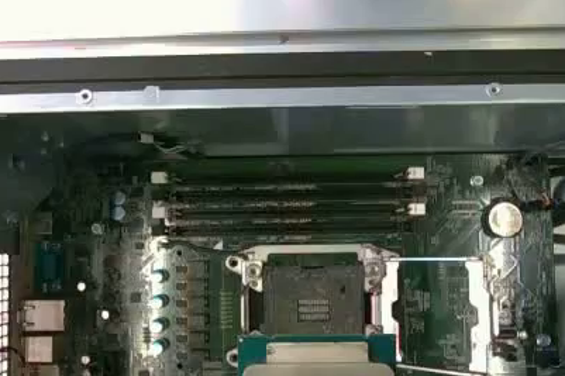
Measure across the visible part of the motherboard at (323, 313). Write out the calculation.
True size ~ 28.2 cm
Endpoints: (67, 311), (554, 316)
Size in pixels = sqrt((554 - 67)**2 + (316 - 311)**2) = 487 px
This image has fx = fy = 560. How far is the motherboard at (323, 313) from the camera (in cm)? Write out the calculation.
Depth = focal length * true size / size in pixels = 560 * 28.2 / 487 = 32.4 cm
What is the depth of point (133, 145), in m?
0.304
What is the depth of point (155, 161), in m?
0.338
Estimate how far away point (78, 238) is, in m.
0.335
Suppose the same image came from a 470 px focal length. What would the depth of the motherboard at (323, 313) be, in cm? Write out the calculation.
Depth = focal length * true size / size in pixels = 470 * 28.2 / 487 = 27.2 cm
